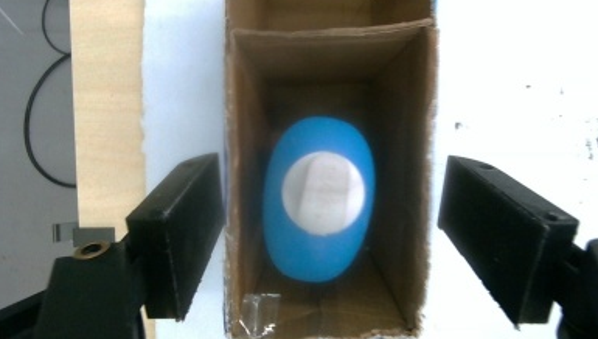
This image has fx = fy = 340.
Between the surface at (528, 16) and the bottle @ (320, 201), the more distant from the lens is the surface at (528, 16).
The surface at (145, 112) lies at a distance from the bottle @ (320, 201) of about 26.5 cm.
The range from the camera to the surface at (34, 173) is 101.8 cm.
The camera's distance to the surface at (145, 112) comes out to 33.1 cm.
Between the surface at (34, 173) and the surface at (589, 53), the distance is 129.8 cm.
